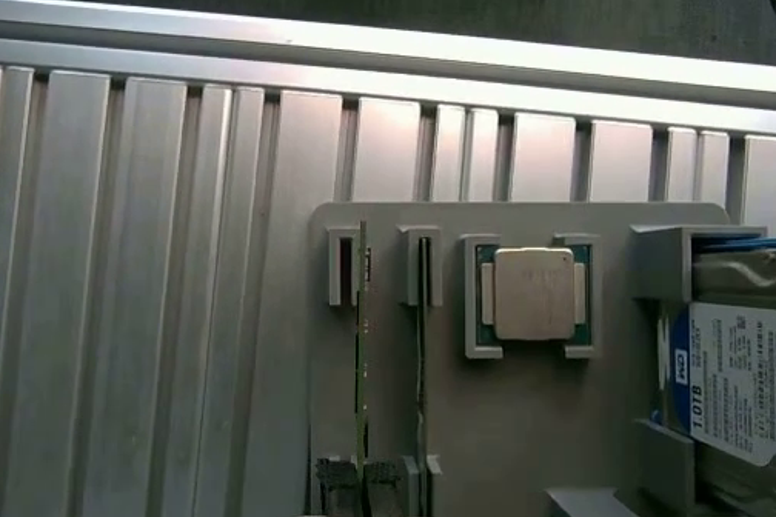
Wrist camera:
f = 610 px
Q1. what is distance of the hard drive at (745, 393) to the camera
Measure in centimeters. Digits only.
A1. 23.3

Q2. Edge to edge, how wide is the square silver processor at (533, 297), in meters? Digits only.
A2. 0.037

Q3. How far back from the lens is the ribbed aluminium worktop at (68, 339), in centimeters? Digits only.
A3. 30.2

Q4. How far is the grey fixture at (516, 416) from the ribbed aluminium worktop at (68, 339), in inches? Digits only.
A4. 8.9

